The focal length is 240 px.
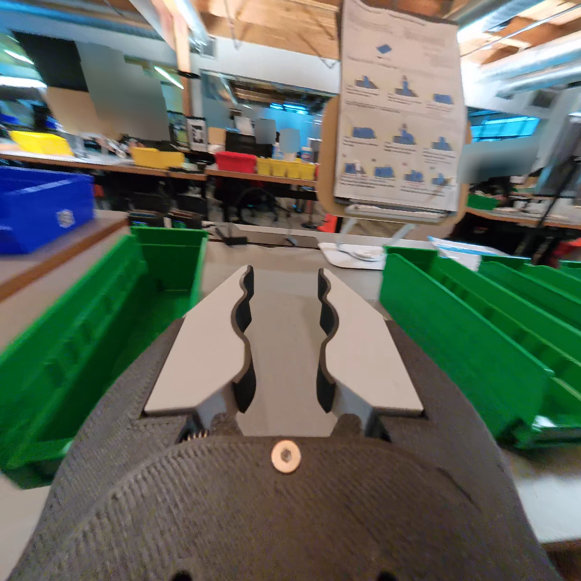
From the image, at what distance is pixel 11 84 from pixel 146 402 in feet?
7.410

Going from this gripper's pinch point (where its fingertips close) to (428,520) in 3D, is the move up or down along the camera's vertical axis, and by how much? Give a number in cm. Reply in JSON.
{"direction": "down", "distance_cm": 5.4}

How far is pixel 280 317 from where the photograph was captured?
1.240 ft

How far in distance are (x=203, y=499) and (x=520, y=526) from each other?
58mm

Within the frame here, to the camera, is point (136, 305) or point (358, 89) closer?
point (136, 305)

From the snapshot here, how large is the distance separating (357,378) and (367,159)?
0.536m

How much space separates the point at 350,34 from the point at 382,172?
0.289 meters

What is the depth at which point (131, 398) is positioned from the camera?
0.065m

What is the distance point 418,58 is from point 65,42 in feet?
5.573

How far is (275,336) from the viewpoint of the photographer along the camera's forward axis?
339mm

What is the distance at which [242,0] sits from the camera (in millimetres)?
4649

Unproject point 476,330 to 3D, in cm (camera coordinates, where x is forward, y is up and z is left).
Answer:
(25.2, -4.2, -19.2)

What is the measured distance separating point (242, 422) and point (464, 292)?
0.363 m

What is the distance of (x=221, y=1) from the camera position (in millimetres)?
4639

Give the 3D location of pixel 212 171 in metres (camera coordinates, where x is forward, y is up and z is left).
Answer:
(1.623, 0.795, 0.521)

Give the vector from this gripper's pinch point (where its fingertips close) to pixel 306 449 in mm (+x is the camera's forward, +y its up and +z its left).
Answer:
(-101, -48, -3)

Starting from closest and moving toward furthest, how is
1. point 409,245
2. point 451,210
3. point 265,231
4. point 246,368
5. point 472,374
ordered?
point 246,368 < point 472,374 < point 451,210 < point 265,231 < point 409,245

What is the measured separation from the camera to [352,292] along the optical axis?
0.356ft

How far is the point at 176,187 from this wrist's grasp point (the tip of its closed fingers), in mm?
1917

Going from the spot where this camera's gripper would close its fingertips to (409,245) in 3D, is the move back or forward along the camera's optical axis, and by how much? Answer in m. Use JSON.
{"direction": "forward", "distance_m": 0.659}

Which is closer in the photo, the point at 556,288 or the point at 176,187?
the point at 556,288

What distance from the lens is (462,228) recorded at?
2.477 meters

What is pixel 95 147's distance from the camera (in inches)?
70.06

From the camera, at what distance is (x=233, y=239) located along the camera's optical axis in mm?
610

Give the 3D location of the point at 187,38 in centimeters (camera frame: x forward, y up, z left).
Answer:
(490.2, 506.0, 207.8)

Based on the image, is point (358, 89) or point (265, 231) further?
point (265, 231)

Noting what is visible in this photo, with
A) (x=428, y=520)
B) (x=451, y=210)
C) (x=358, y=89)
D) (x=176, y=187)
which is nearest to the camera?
(x=428, y=520)
